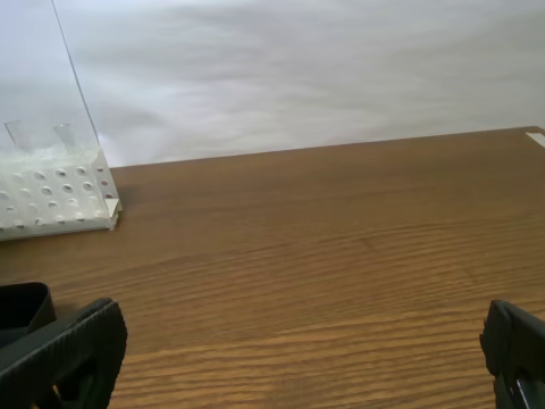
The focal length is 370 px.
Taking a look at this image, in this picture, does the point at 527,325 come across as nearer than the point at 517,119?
Yes

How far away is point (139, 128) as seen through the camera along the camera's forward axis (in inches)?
23.67

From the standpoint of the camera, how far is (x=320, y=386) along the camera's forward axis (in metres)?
0.26

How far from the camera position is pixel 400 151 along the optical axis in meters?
0.60

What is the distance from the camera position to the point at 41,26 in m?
0.52

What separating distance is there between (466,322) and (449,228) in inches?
5.54

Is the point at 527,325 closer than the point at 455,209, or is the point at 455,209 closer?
the point at 527,325

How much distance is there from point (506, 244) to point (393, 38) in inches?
14.00

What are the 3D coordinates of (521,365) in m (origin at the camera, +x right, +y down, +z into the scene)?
(0.052, 0.034, 0.072)

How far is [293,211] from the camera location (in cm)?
47.0

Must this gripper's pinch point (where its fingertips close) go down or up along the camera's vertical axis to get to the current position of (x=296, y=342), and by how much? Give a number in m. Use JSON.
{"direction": "down", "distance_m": 0.082}

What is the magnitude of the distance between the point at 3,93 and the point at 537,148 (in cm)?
82.4

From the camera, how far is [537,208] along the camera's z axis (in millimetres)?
432

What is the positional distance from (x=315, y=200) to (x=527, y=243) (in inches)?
9.88

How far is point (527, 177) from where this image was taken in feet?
1.63

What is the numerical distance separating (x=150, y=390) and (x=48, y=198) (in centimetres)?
27.6

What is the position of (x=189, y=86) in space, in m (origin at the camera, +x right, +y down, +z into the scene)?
(-0.125, -0.178, 0.575)

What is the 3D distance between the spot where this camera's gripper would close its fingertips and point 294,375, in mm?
201

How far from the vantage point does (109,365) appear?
9.2cm

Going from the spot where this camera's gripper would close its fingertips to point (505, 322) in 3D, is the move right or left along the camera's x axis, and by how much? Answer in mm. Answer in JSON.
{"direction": "right", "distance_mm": 44}

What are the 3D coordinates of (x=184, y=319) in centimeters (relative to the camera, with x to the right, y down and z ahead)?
(-7.6, 10.1, 33.1)

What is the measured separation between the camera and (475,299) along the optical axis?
1.043 feet

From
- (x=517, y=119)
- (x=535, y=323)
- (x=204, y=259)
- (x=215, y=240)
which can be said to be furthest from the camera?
(x=517, y=119)

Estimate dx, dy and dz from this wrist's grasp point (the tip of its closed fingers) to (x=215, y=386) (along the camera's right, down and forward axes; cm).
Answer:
(-5.0, 10.3, 17.5)

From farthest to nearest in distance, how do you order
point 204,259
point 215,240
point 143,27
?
point 143,27 > point 215,240 > point 204,259

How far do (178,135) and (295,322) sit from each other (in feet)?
1.32

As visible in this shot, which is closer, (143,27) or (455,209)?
(455,209)
